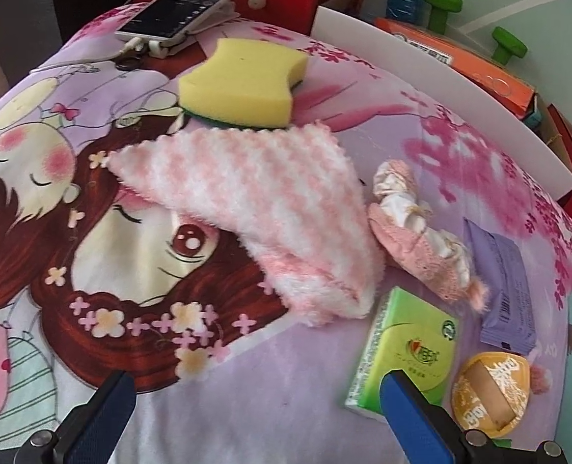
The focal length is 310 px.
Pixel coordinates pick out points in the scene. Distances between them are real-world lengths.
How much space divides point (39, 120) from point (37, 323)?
0.150m

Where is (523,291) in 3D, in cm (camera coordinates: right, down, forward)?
(17.9, 3.4, 18.2)

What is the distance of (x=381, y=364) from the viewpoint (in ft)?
0.422

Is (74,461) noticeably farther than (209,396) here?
No

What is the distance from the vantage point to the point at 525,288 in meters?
0.185

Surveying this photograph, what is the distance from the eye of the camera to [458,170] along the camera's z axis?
0.251 m

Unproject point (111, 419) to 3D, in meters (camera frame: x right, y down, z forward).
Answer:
(-0.055, 0.058, 0.075)

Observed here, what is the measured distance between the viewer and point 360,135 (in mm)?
237

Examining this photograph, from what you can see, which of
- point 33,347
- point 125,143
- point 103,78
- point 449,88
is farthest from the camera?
point 449,88

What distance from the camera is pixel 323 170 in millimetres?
177

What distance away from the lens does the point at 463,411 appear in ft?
0.460

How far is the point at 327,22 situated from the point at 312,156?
260mm

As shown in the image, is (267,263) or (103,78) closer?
(267,263)

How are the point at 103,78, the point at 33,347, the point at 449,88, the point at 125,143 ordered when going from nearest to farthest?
the point at 33,347, the point at 125,143, the point at 103,78, the point at 449,88

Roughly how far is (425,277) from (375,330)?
1.48 inches

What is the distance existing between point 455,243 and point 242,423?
5.74 inches

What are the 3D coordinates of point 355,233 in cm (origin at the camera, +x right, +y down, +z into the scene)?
(3.5, 0.0, 15.8)

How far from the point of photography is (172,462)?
0.349ft

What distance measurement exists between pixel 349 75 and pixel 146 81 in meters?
0.189

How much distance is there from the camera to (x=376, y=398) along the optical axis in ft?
0.395

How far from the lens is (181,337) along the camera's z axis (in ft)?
0.452

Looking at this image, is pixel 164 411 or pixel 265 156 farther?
pixel 265 156

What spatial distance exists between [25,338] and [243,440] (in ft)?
0.417
